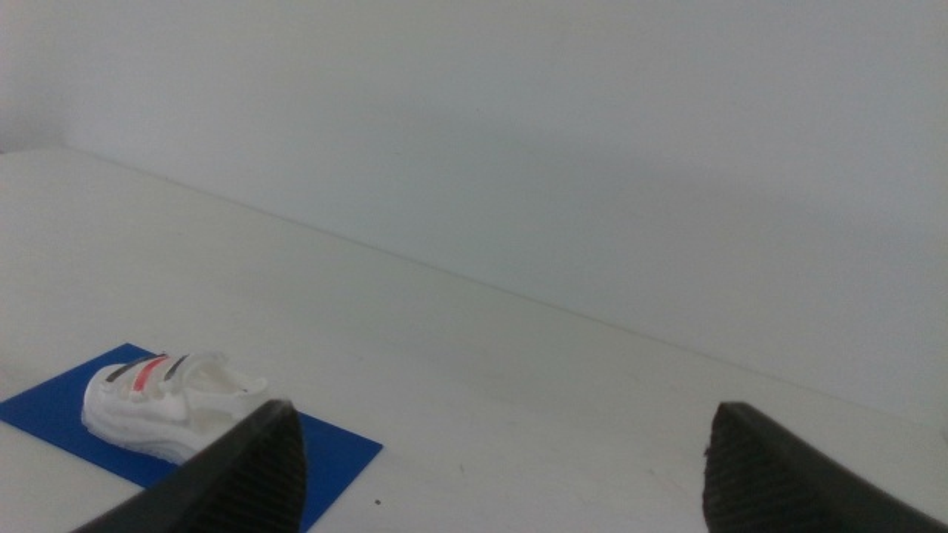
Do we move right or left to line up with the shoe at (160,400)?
For the shoe at (160,400), it's left.
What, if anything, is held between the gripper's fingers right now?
Nothing is held between the gripper's fingers, which are spread wide apart.
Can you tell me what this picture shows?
A white shoe with dark and red stripes sits on a flat blue rectangle on a pale surface, with a plain whitish wall behind and two dark gripper fingers at the bottom.
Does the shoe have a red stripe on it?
Yes, there is a red stripe on the shoe between darker ones.
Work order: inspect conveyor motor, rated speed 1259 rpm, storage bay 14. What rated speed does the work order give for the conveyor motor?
The work order gives a rated speed of 1259 rpm.
